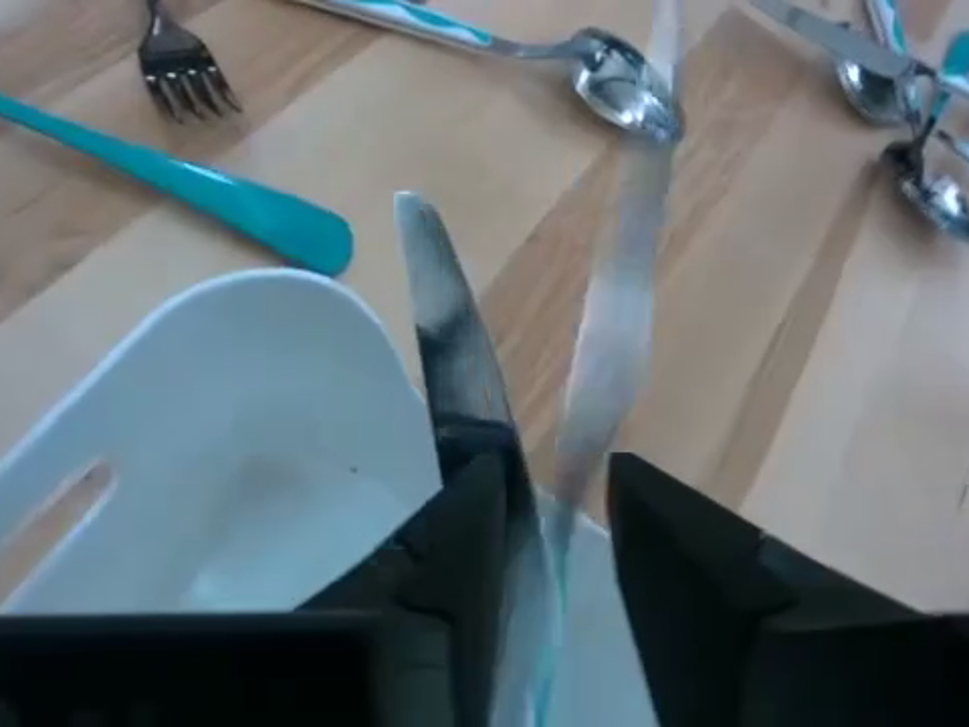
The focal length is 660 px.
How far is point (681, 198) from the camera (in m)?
0.25
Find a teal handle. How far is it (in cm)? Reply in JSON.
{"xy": [299, 231], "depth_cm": 19.6}
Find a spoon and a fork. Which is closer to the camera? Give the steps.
Spoon: pixel (618, 83), depth ~ 25.3 cm
Fork: pixel (188, 83), depth ~ 20.5 cm
Comparison: 20.5 < 25.3
Answer: fork
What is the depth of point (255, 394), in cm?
16.3
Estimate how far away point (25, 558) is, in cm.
15.0
